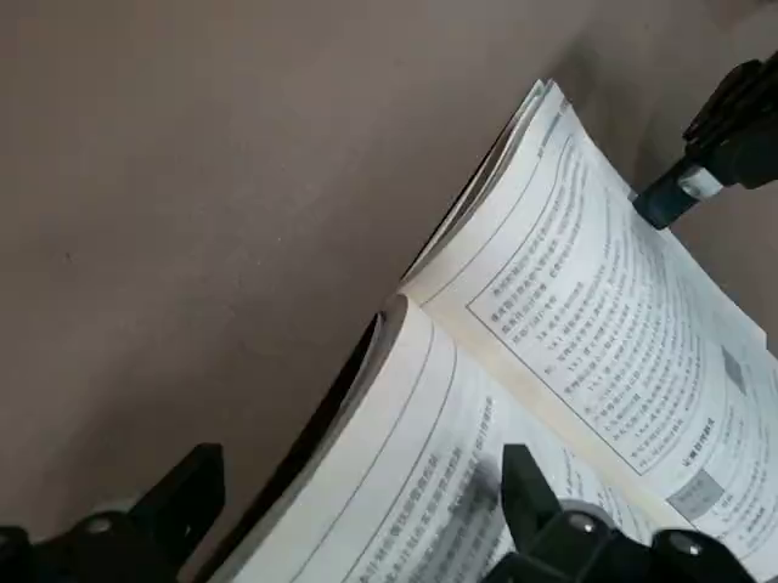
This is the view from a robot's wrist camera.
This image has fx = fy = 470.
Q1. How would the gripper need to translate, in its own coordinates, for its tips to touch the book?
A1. Right: 7.3 centimetres / up: 3.5 centimetres / forward: 4.2 centimetres.

